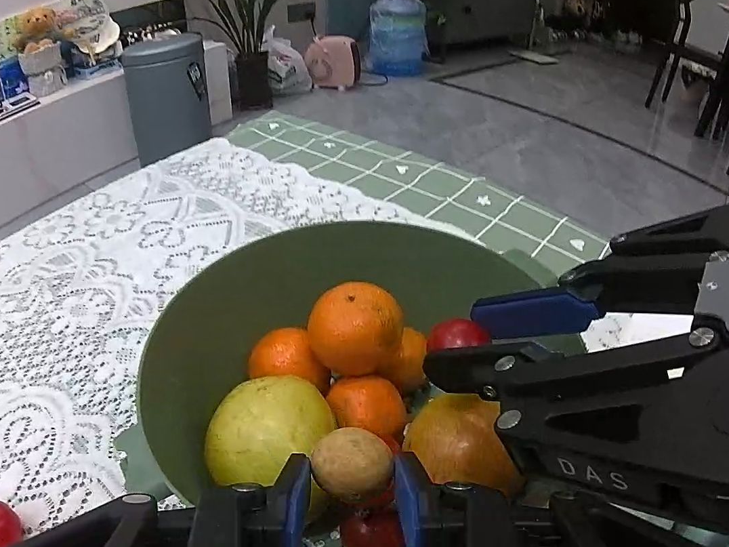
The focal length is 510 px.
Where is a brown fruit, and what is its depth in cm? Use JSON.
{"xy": [349, 459], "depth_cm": 14.7}
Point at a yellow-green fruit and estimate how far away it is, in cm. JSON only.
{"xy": [274, 417], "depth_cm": 20.9}
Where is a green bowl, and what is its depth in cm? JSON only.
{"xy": [266, 285], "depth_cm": 27.3}
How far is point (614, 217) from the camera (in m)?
1.294
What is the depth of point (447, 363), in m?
0.184
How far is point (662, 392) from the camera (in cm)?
9.9
